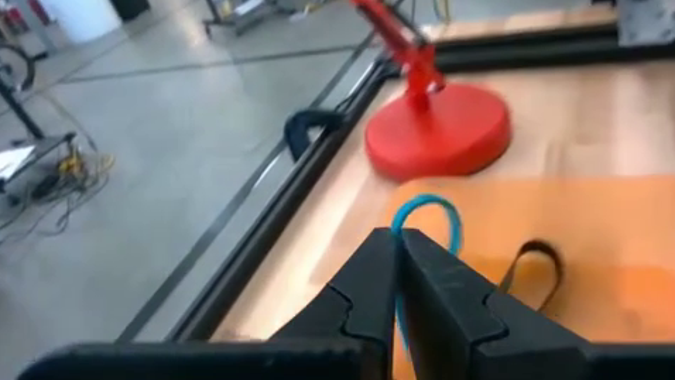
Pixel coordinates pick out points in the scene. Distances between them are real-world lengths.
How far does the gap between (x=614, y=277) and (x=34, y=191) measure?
320.7cm

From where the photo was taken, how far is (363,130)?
52.1 centimetres

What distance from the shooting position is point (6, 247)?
2.381 metres

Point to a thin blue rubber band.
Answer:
(425, 223)

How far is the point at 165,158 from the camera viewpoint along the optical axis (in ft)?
8.597

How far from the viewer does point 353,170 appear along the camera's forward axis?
0.470 m

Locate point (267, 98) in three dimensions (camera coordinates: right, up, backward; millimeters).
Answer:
(-436, 577, -2864)

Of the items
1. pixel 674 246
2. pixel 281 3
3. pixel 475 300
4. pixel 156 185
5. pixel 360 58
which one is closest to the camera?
pixel 475 300

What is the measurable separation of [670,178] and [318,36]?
3.369 m

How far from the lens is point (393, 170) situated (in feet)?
1.409

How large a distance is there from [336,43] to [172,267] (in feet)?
6.712

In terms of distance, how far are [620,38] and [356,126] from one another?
1.003 feet

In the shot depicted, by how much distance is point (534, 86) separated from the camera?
1.598 ft

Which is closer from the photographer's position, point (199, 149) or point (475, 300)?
point (475, 300)

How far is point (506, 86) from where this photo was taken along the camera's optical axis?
1.656 feet

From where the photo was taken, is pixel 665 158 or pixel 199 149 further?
pixel 199 149

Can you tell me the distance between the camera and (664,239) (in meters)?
0.298

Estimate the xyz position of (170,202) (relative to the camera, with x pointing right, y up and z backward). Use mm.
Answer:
(-807, -59, -2248)
